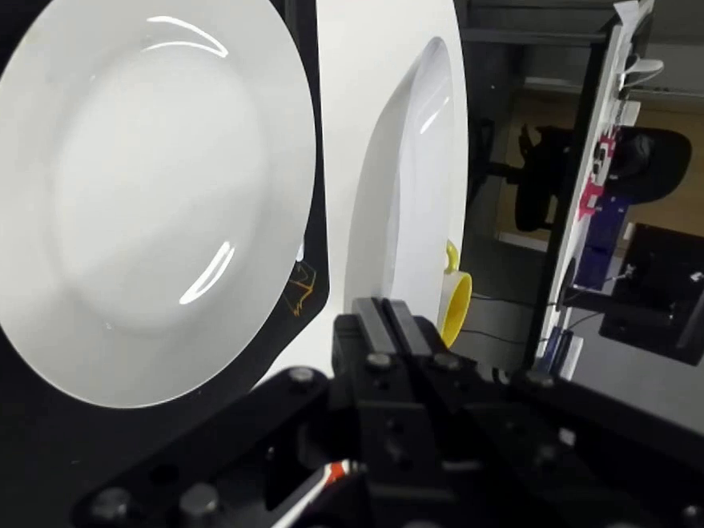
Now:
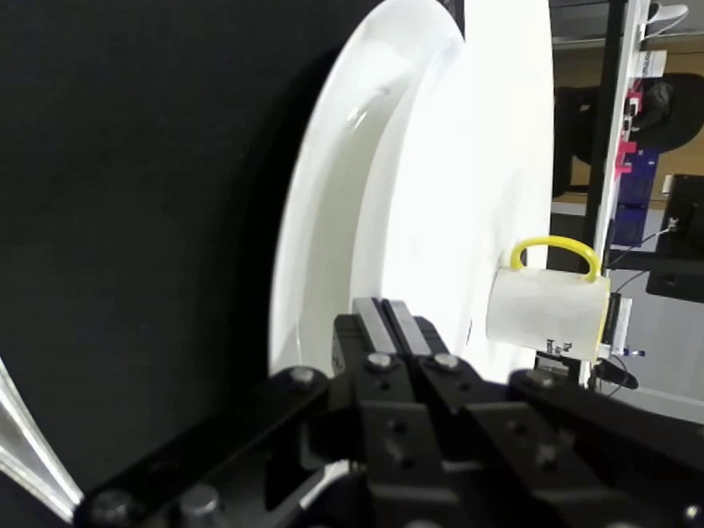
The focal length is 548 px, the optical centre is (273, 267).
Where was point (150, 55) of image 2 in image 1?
out of view
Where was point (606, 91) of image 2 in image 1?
[578, 134]
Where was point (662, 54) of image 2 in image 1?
[636, 105]
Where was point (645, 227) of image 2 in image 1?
[608, 271]
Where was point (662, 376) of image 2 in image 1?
hidden
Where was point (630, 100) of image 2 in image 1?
[601, 145]
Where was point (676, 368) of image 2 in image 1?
hidden
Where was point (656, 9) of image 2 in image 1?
[634, 60]
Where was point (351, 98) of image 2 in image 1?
[115, 27]
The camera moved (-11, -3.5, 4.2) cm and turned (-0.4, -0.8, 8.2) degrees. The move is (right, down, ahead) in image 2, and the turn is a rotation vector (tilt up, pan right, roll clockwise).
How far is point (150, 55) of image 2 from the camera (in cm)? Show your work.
Match in image 1: out of view, so can't triangulate
Depth by eye ≈ 14.2 cm
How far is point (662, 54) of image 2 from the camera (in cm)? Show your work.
Match in image 1: (636, 105)
Lens distortion: small
With the camera's turn undone = (636, 105) rotated by (0.4, 0.8, -8.2) degrees = (620, 48)
Parallax in x = 620 - 662 = -42 px
Pixels from centre = 620 - 273 = 347 px
Depth = (focal length × move right - pixels from centre × move ahead) / parallax = (548 × (-11) - 347 × 4.2) / (-42) = (-6028 - 1457.4) / (-42) = -7485.4 / (-42) = 178.2 cm
